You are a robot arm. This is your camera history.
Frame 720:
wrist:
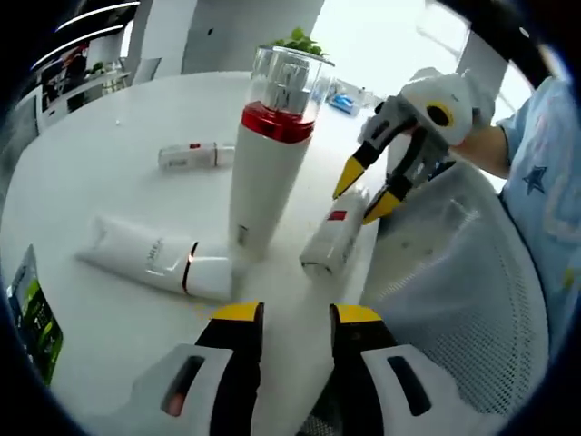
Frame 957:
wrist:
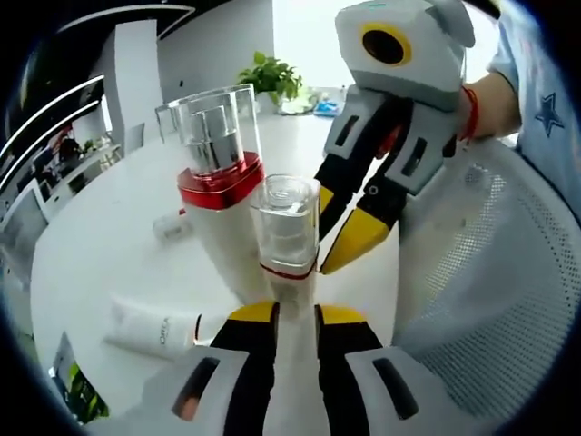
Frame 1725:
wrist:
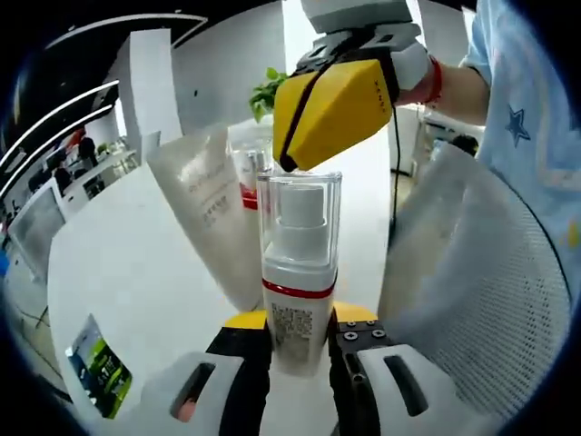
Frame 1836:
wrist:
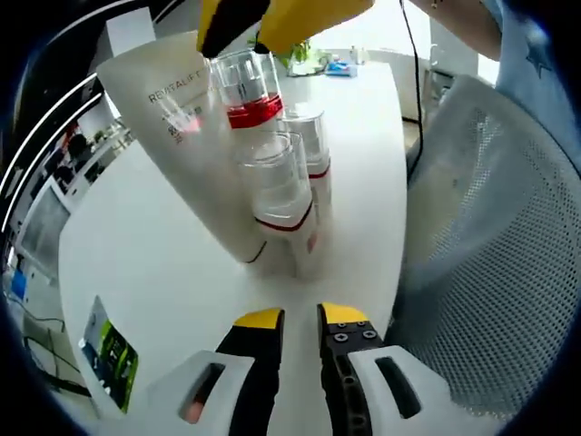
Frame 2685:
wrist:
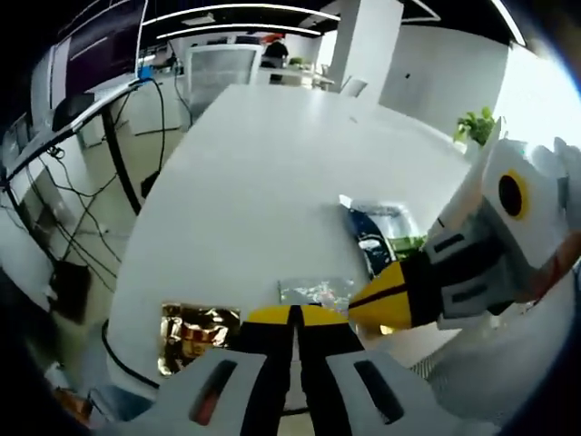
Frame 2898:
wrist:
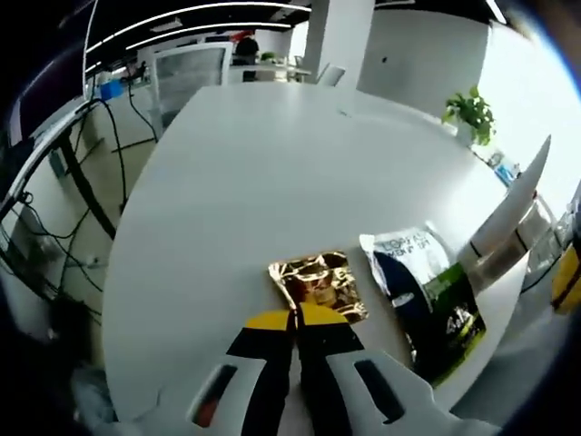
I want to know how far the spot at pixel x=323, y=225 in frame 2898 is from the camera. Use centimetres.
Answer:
About 17.8 cm.
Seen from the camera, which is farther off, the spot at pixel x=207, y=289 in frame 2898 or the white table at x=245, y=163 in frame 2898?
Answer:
The white table at x=245, y=163 in frame 2898.
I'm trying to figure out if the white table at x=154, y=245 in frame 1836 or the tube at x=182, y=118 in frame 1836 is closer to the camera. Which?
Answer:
The tube.
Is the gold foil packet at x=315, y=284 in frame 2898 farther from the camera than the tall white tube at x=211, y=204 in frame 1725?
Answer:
Yes.
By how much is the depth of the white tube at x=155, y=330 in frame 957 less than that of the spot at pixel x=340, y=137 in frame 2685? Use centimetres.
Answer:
28.0 cm.
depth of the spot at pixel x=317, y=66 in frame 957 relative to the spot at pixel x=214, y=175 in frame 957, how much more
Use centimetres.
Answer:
About 168.2 cm.
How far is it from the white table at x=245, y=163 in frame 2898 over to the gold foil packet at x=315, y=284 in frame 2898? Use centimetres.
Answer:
About 17.3 cm.
